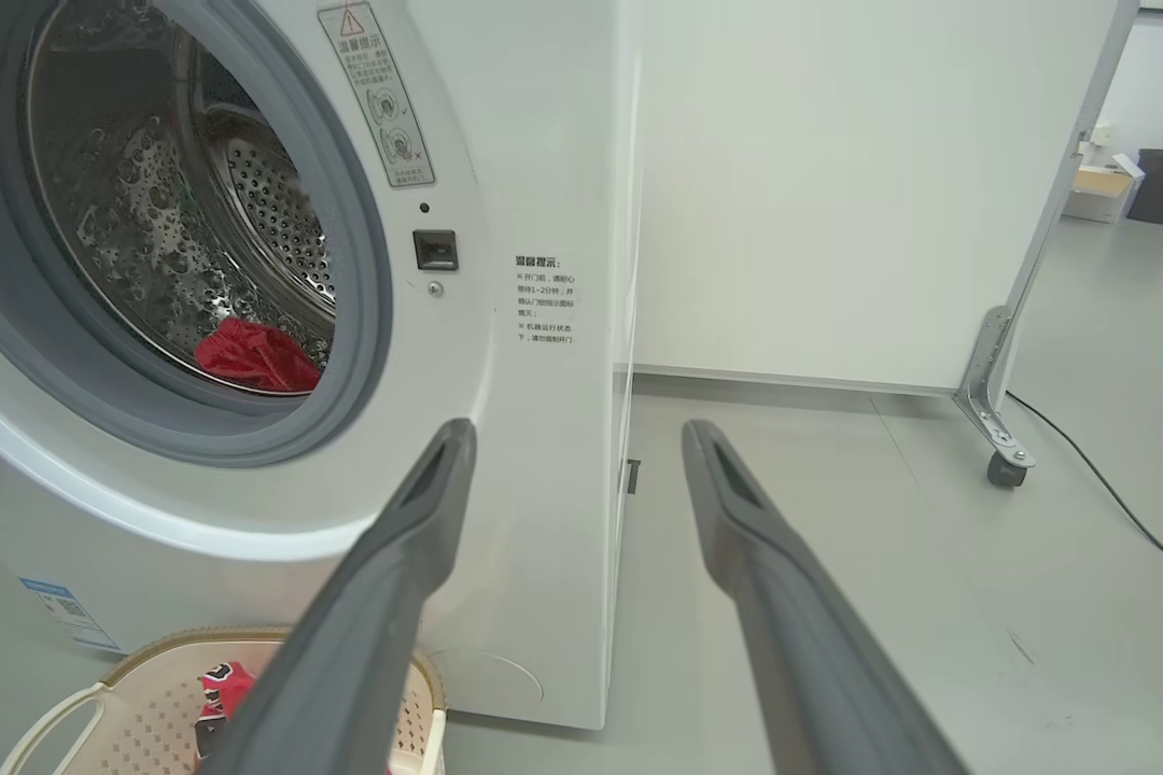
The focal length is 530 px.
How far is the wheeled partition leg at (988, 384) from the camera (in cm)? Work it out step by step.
Actual size ≈ 23.7 cm
Endpoints: (980, 330), (1003, 486)
Apparent size = √((1003 − 980)² + (486 − 330)²) = 158 px
Distance = focal length × actual size ÷ apparent size = 530 × 23.7 ÷ 158 = 79.5 cm
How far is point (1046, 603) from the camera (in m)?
0.583
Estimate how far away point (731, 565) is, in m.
0.079
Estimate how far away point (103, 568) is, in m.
0.434
